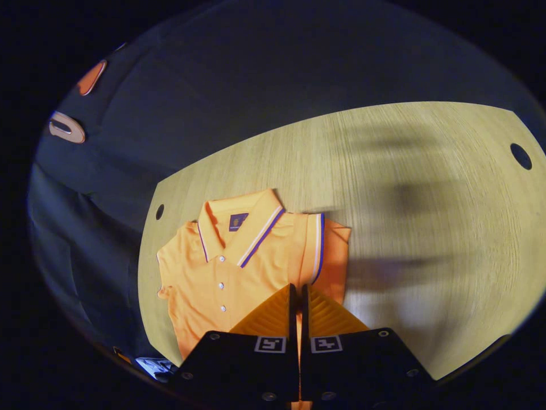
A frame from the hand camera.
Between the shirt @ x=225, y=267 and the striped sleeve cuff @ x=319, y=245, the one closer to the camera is the striped sleeve cuff.
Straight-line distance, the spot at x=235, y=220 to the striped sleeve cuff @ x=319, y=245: 16.7 cm.
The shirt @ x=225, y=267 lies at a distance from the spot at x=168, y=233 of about 25.0 cm.
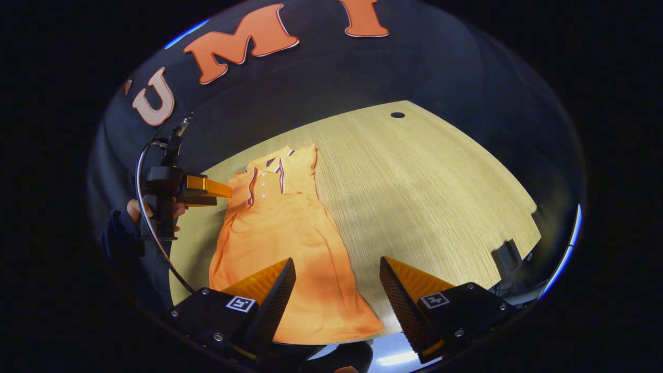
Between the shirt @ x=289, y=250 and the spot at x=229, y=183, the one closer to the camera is the shirt @ x=289, y=250.
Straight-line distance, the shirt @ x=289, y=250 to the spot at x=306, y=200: 12.4 cm.
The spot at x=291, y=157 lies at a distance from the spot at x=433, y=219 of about 41.5 cm.
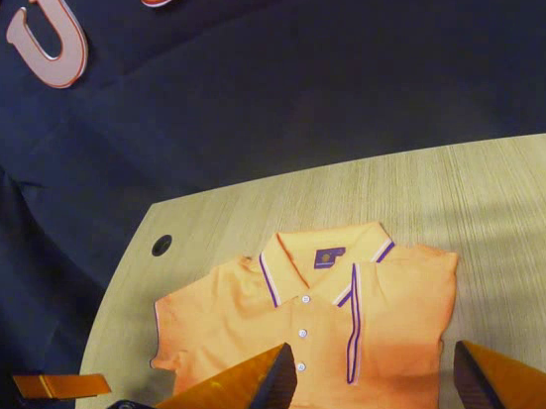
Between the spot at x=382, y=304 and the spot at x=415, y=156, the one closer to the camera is the spot at x=382, y=304.
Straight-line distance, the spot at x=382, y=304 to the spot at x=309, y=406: 14.1 cm.
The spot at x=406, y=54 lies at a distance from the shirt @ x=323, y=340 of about 37.8 cm.
